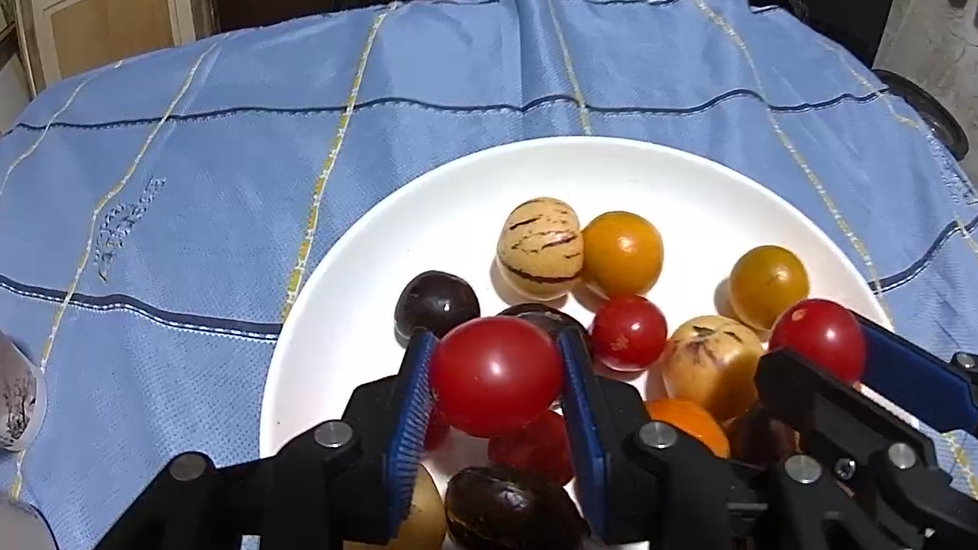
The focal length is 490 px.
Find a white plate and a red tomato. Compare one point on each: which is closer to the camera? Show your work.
White plate: pixel (442, 221), depth ≈ 21.0 cm
Red tomato: pixel (494, 372), depth ≈ 10.0 cm
Comparison: 10.0 < 21.0
Closer to the camera: red tomato
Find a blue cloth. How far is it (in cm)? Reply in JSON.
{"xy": [130, 233], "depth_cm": 22.8}
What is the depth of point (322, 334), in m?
0.167
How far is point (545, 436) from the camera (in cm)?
13.5
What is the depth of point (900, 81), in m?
0.997
